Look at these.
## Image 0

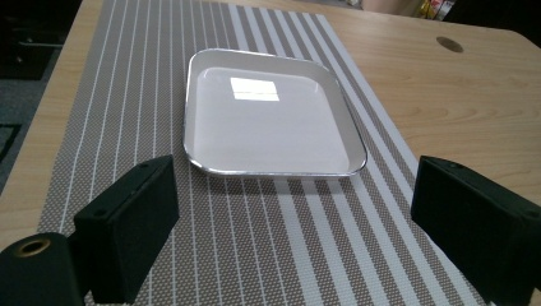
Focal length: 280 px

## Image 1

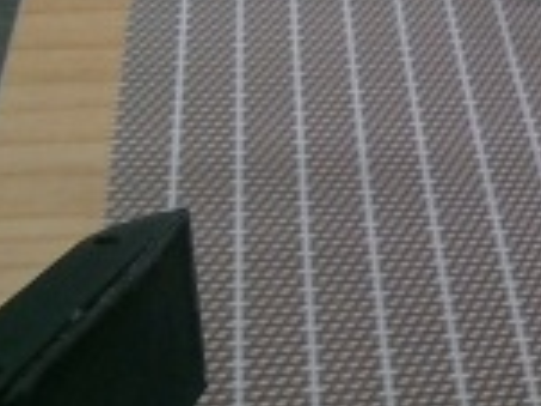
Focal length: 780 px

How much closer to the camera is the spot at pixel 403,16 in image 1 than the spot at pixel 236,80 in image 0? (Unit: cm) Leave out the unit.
8.9

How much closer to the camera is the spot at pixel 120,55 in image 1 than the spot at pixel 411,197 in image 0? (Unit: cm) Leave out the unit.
5.1

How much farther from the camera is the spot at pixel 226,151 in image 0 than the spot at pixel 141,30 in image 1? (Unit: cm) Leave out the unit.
3.4

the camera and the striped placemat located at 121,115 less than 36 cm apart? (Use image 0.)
yes

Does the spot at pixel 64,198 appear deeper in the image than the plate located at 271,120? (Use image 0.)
no

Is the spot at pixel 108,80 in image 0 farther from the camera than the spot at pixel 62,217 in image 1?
yes

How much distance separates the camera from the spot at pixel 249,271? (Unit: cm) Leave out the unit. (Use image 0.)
17.3

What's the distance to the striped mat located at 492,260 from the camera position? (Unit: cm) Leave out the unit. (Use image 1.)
14.9

